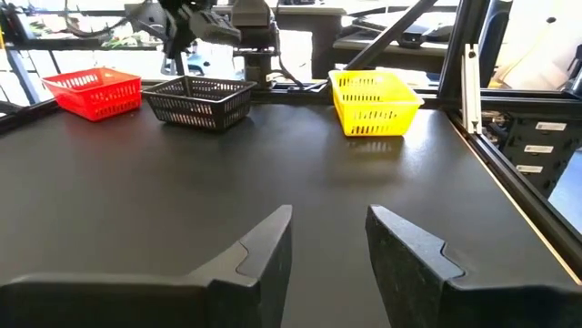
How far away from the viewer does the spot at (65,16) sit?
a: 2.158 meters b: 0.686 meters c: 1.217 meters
a
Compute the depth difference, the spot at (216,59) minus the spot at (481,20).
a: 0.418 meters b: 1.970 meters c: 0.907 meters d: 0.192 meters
b
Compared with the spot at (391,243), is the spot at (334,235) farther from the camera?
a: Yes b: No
a
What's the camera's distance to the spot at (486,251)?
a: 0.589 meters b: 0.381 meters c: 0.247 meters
c
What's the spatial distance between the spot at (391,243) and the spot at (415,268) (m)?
0.013 meters
